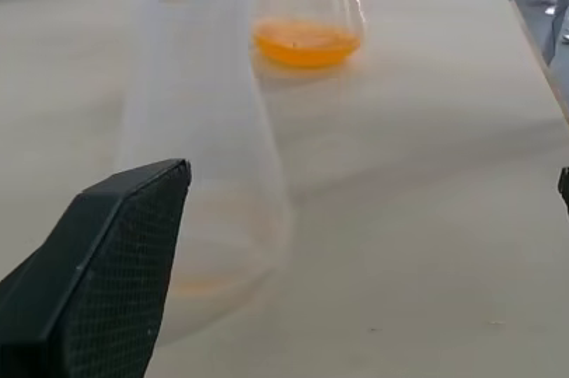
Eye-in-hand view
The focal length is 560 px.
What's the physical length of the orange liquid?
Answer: about 8.3 centimeters
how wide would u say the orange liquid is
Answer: about 3.8 centimeters
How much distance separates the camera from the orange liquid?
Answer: about 43.8 centimeters
